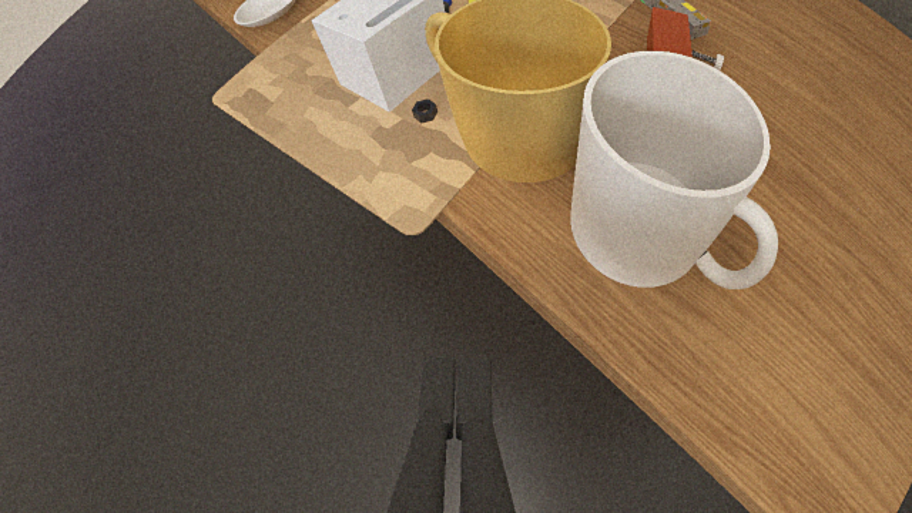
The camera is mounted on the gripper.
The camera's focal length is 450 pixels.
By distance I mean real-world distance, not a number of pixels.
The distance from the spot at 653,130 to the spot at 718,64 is 143 mm.
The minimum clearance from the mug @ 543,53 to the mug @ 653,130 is 6 mm.
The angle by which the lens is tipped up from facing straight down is 27 deg.
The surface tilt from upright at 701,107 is 0 deg.
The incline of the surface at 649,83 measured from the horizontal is 90 deg.
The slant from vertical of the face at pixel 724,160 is 0 deg.
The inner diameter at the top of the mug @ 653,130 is 84 mm.
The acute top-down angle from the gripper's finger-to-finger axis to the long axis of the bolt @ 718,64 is 26 deg.
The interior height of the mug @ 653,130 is 90 mm.
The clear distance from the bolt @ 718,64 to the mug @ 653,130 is 131 mm.
